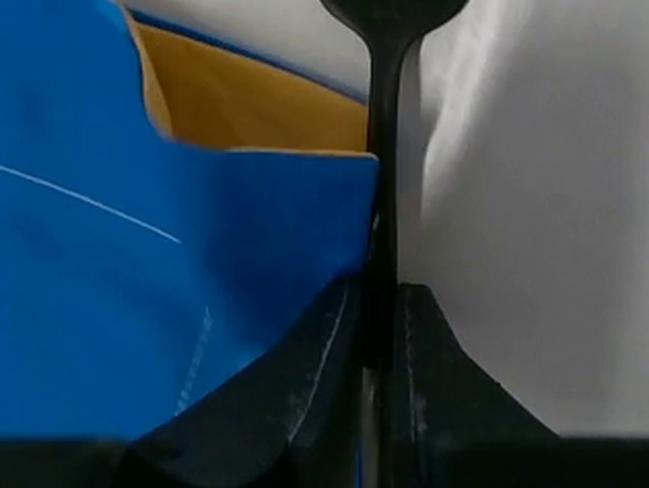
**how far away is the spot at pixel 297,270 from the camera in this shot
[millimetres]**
141 mm

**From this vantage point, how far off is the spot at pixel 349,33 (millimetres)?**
126 mm

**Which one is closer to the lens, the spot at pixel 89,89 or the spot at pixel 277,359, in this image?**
the spot at pixel 277,359

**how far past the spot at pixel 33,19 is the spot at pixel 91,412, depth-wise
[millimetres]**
40 mm

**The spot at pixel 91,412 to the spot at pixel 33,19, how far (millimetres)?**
83 mm

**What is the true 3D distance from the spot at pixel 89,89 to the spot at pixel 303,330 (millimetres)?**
58 mm

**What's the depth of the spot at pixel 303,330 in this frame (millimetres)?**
117 mm

